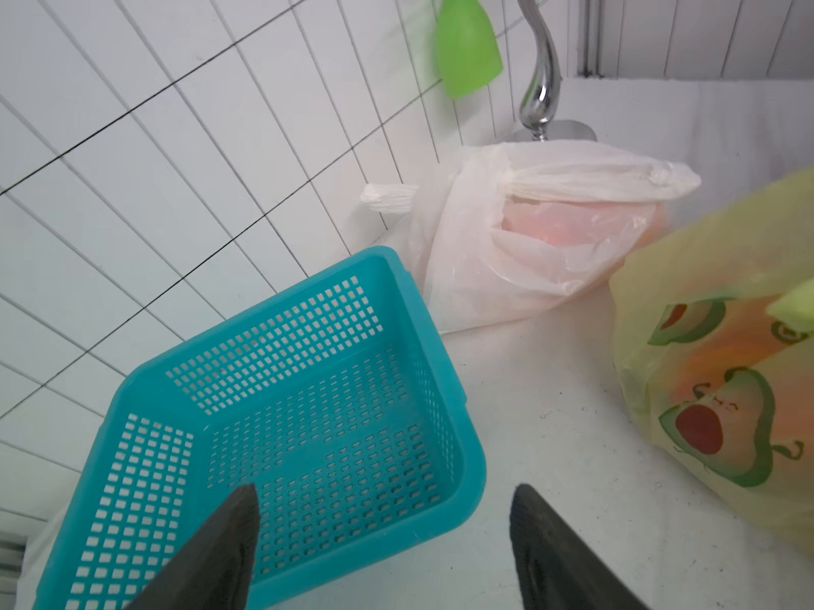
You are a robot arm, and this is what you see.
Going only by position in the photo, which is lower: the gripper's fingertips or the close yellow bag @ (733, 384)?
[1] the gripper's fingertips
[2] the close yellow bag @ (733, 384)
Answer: [1] the gripper's fingertips
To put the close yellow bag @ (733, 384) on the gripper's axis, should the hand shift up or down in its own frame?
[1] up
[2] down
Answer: [2] down
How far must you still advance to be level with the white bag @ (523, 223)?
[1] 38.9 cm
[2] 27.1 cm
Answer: [2] 27.1 cm
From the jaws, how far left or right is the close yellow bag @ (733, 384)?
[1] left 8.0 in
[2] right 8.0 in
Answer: [2] right 8.0 in
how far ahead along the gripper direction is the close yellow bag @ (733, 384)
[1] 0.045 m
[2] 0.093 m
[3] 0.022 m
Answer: [2] 0.093 m
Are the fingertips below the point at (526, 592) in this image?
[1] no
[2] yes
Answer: [1] no
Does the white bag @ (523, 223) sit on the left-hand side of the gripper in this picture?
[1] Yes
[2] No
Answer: [2] No
